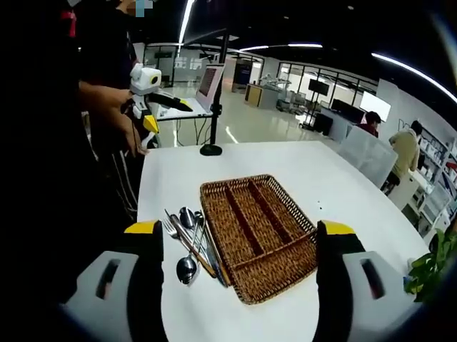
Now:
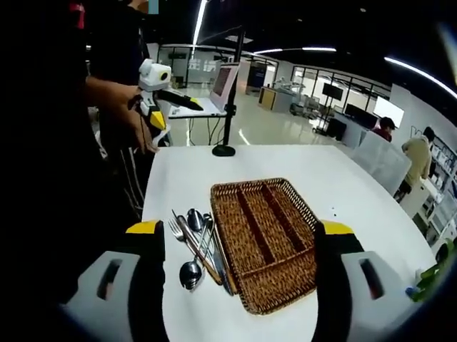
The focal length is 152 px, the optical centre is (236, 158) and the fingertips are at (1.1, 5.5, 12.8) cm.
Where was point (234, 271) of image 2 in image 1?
[226, 263]
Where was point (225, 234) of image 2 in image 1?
[216, 230]
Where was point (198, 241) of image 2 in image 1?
[191, 237]
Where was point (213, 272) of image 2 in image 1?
[207, 266]
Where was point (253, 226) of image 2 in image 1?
[241, 221]
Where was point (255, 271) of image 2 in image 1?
[245, 262]
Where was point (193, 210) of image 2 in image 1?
[185, 208]
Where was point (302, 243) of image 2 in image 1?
[289, 235]
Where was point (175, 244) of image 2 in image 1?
[170, 242]
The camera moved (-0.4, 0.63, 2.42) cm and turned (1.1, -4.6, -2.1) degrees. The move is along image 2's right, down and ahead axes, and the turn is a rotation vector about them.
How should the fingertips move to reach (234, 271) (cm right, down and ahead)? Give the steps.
In image 1: (226, 263)
Lens distortion: too large to triangulate
Depth by eye ≈ 23.4 cm
Right of the camera ≈ -0.4 cm
Down from the camera ≈ 21.8 cm
Offset = (right, down, depth) − fingertips = (-0.4, 21.8, 23.4) − (1.1, 5.5, 12.8) = (-1.5, 16.3, 10.6) cm
Between the fingers? no
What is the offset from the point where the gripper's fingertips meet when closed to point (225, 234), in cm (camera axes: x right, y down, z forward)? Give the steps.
In image 1: (216, 230)
Lens distortion: small
With the camera's turn undone = (216, 230) rotated by (-1.1, 4.6, 2.1) degrees = (226, 232)
Shift in y = 232 − 234 = -2 px, too small to triangulate
Depth by eye ≈ 29.1 cm
Right of the camera ≈ -2.4 cm
Down from the camera ≈ 16.1 cm
Offset = (right, down, depth) − fingertips = (-2.4, 16.1, 29.1) − (1.1, 5.5, 12.8) = (-3.5, 10.6, 16.3) cm
Between the fingers? no
